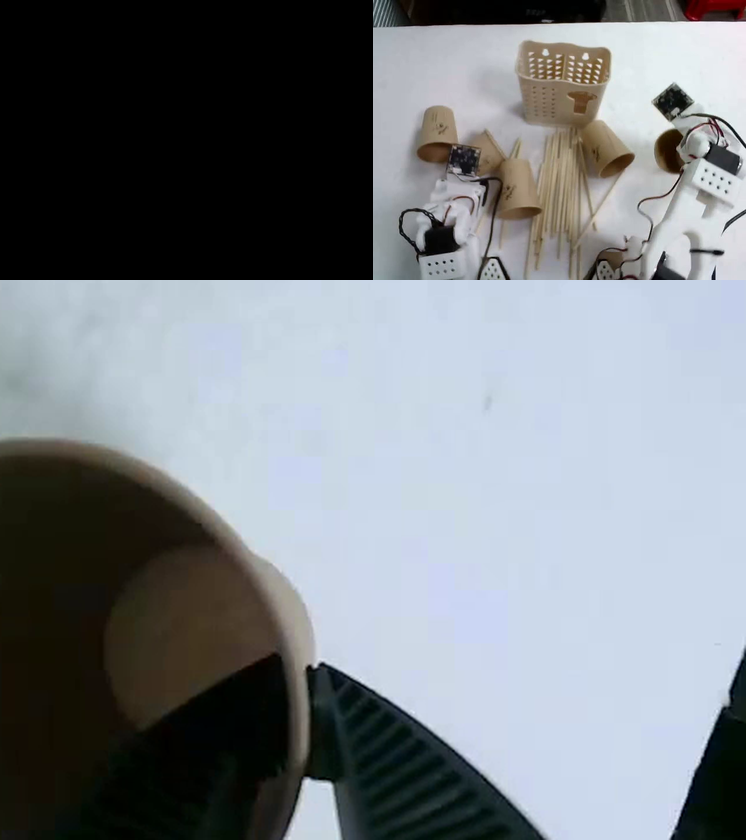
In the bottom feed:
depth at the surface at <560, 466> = 303 mm
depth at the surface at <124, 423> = 201 mm
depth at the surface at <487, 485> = 282 mm
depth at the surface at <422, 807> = 96 mm
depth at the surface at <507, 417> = 283 mm
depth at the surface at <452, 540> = 276 mm
